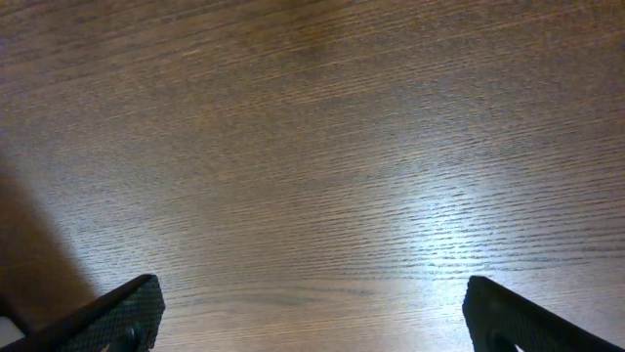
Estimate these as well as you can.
Query: Depth of the spot at <584, 159> from the viewer (m)?
Result: 0.162 m
Query: Depth of the spot at <461, 326> from the viewer (m)?
Result: 0.220 m
Query: What's the z-distance of the spot at <527, 205> from the camera (m)?
Result: 0.175 m
Query: The spot at <215, 233> and the spot at <416, 91>: which of them is farther from the lens?
Result: the spot at <215, 233>
Query: Tell me if the spot at <525, 156> is nearer to the camera than 0.36 m.
Result: yep
Query: Tell me the distance between the spot at <525, 156> and the spot at <416, 91>. In m, please.
Result: 0.070 m
Query: What is the Euclidean distance between the spot at <382, 239> and the spot at <461, 326> (m)?
Result: 0.098 m
